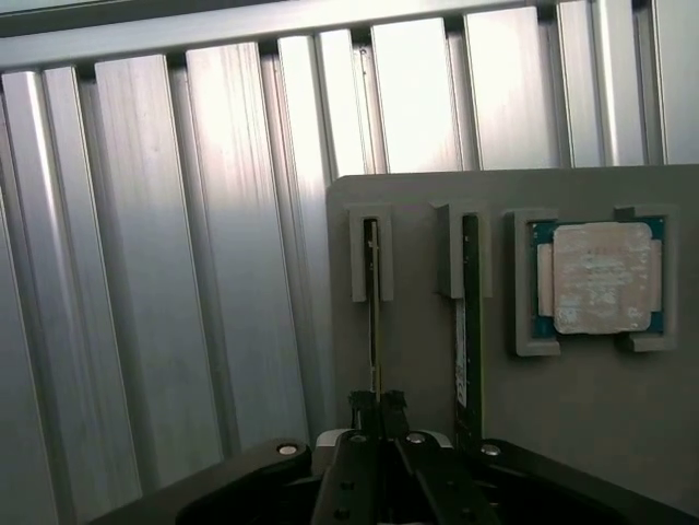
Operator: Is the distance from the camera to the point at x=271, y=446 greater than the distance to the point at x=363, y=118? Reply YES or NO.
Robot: NO
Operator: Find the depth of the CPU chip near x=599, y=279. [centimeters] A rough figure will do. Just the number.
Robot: 16
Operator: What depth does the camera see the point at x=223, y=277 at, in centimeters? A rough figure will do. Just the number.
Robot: 19
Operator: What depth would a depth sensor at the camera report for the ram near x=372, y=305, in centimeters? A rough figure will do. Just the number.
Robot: 16
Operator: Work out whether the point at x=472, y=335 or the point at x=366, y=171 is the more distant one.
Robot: point at x=366, y=171
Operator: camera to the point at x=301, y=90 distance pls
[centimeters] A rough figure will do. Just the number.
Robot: 18
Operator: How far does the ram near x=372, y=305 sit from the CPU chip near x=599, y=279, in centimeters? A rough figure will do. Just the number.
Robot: 9
